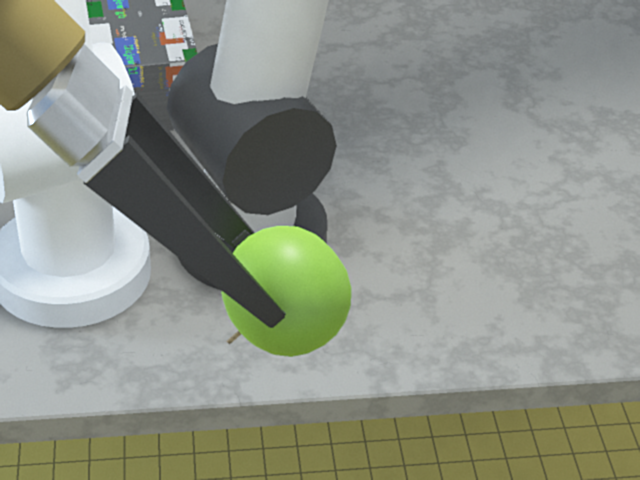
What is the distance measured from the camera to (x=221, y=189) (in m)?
1.08

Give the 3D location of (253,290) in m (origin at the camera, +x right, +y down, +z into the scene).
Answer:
(-0.031, 0.024, 0.630)

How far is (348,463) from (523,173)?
802 mm

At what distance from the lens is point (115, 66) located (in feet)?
3.38

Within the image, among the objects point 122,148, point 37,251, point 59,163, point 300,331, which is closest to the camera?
point 122,148

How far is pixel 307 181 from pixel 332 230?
124mm

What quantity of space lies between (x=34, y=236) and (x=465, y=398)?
0.38m

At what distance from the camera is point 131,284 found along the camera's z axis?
111.9 centimetres

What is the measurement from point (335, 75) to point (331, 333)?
0.79m

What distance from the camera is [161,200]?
606 millimetres

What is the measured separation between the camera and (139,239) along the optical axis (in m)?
1.15

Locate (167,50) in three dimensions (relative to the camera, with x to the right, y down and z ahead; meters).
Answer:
(-0.148, -0.184, 1.296)

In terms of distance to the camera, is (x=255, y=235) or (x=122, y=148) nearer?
(x=122, y=148)

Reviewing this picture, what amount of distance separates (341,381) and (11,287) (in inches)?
11.17

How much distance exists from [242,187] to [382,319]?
0.17m

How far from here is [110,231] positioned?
1.12 meters

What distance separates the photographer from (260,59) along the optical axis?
3.401ft

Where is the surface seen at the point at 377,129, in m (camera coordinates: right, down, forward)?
(0.058, -0.111, 1.344)

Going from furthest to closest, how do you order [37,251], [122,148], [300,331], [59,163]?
[37,251]
[59,163]
[300,331]
[122,148]

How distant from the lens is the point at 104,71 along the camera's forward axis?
2.170 ft

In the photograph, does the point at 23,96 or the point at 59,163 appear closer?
the point at 23,96

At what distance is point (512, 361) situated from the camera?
110.0cm
